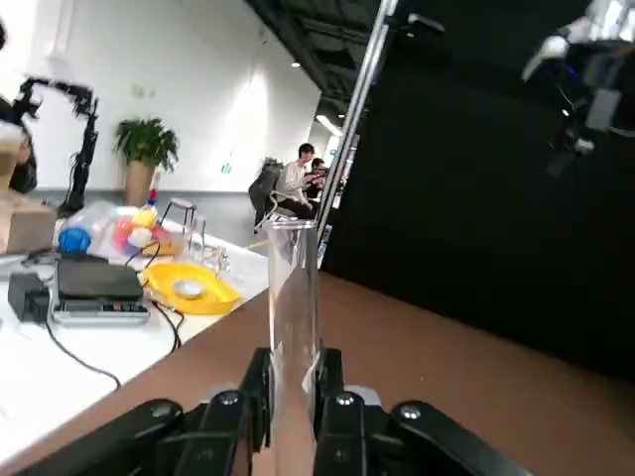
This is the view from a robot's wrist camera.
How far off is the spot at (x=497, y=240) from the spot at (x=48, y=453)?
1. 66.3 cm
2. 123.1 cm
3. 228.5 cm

2

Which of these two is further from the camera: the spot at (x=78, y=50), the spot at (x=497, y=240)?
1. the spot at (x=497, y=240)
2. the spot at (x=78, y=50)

2

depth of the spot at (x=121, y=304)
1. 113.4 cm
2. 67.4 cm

2

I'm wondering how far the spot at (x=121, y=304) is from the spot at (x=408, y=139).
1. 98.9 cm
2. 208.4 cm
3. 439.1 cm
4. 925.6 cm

1

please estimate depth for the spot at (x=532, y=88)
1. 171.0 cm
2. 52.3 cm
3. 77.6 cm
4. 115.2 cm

4

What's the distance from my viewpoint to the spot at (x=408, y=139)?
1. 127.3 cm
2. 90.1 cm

1

